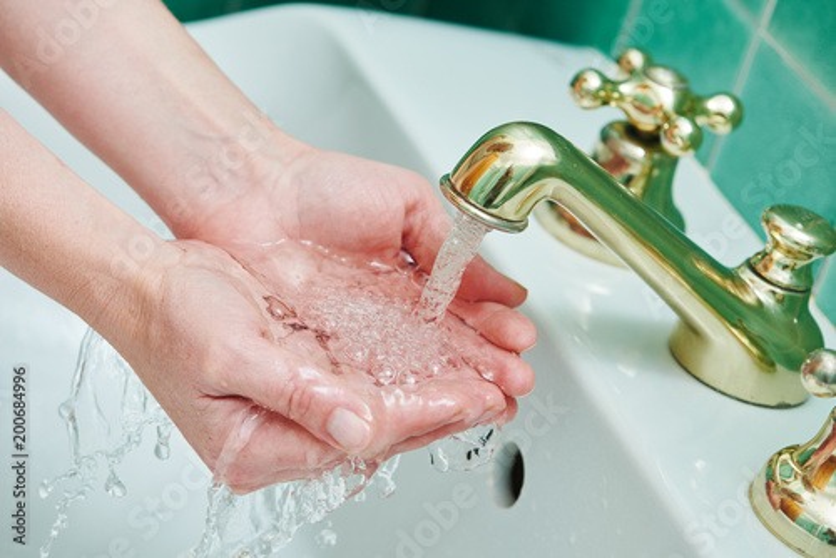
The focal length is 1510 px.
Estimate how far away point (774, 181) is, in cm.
71.3
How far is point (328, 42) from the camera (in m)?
0.812
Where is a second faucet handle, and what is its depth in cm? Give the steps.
Pixel: (659, 102)
Edges: (576, 76), (734, 127)
Apparent size = √((734 − 576)² + (127 − 76)²) = 166 px
Physical size ≈ 7.2 cm
Depth = focal length × physical size / apparent size = 1510 × 7.2 / 166 = 65.5 cm
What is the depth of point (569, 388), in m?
0.610
